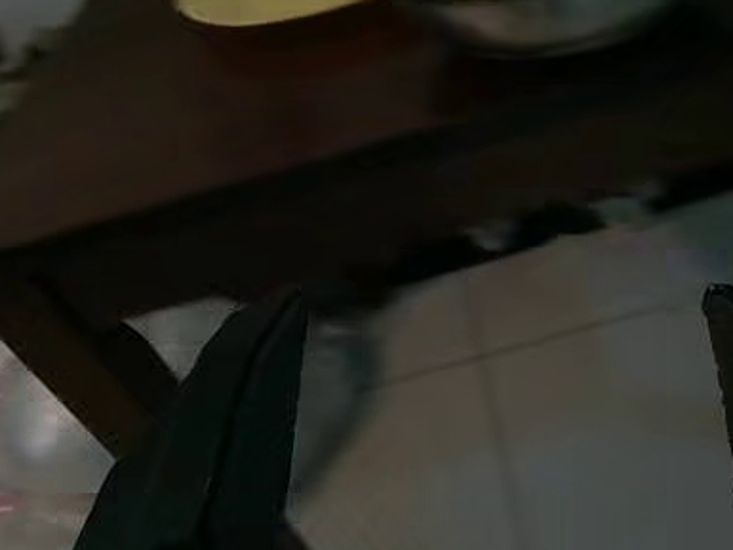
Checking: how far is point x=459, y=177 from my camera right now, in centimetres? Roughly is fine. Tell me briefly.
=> Looks like 30 centimetres.
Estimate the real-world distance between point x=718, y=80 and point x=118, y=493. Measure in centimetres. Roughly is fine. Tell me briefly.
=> 26 centimetres or so.
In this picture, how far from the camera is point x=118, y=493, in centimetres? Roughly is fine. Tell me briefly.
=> 7 centimetres.
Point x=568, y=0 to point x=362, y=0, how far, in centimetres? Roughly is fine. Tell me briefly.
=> Estimated: 16 centimetres.
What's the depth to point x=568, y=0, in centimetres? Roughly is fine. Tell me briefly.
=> Looks like 24 centimetres.
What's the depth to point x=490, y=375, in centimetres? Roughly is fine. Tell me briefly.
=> 108 centimetres, roughly.
